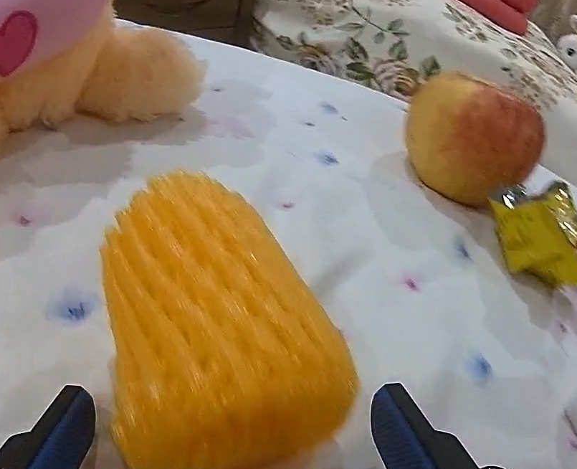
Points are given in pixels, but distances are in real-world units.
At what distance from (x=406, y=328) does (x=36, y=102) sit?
21.7 centimetres

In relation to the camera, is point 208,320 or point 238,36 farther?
point 238,36

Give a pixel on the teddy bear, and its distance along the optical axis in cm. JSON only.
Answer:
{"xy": [21, 3], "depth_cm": 14.8}

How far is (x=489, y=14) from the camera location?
1114mm

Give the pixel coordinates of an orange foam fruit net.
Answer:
[222,333]

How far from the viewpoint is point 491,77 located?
91.1cm

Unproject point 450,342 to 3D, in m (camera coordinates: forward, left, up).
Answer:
(0.178, -0.071, -0.045)

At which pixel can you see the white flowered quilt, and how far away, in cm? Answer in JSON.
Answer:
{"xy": [308, 147], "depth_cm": 27.2}

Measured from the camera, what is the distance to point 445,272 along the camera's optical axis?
21.3 centimetres

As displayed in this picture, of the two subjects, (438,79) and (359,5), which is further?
(359,5)

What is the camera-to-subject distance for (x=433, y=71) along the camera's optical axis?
0.988 meters

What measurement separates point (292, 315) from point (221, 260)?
2.0 cm

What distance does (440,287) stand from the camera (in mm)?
204

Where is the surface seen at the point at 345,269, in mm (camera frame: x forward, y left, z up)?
(194, -25, -15)

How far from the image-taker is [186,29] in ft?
3.588

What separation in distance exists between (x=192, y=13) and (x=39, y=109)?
3.349 ft

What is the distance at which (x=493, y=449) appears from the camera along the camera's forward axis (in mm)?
142

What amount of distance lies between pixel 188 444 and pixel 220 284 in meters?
0.035

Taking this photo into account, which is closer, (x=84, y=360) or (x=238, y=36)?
(x=84, y=360)

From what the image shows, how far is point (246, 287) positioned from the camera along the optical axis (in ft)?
0.311
